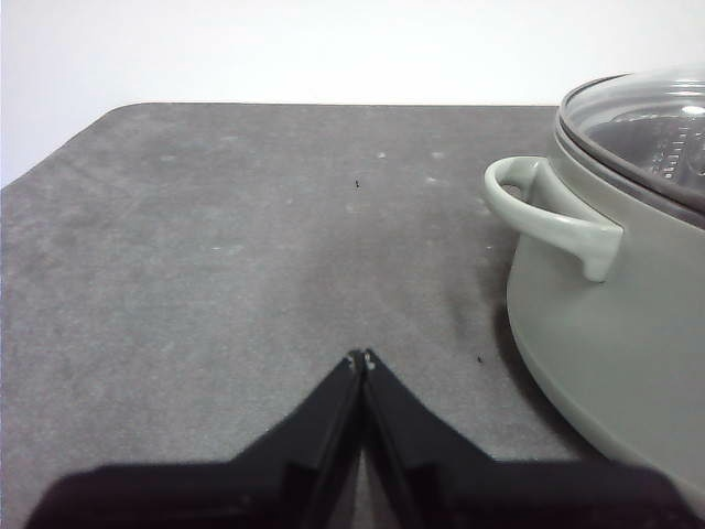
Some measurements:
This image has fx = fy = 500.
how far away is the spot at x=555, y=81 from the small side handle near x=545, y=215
Roughly 630 mm
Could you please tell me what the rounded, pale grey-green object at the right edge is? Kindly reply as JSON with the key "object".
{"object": "cooking pot"}
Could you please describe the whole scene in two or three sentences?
A pale grey-green pot with a clear lid stands at the right side of a mottled grey surface, with a plain white background behind it. The dark jaws of a gripper reach in from the bottom edge and meet near the middle. The rest of the surface is mostly bare, apart from a few tiny specks.
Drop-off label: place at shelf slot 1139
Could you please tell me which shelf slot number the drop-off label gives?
The drop-off label gives shelf slot 1139.
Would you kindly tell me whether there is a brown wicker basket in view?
No, there is no brown wicker basket in view.
